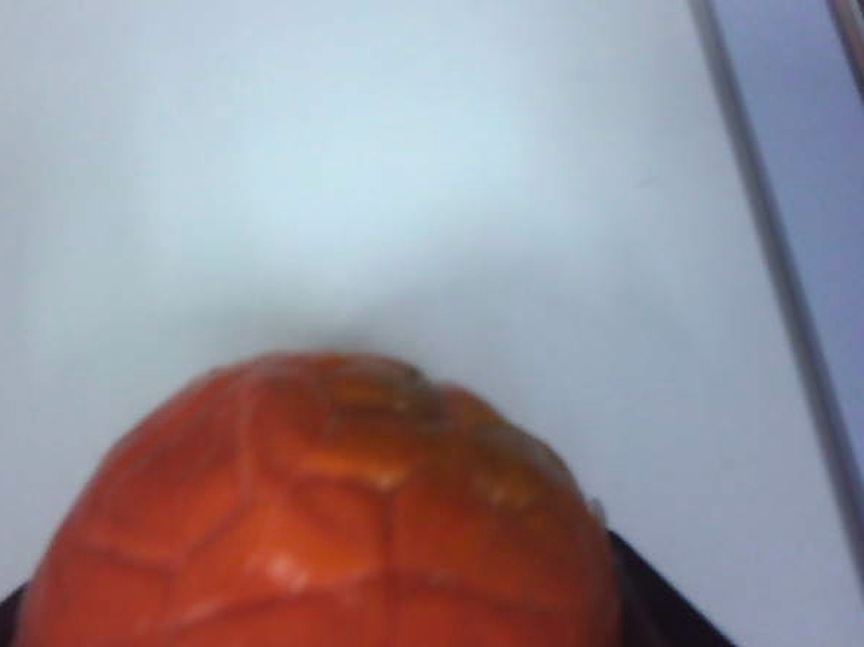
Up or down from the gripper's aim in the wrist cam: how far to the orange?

up by 32mm

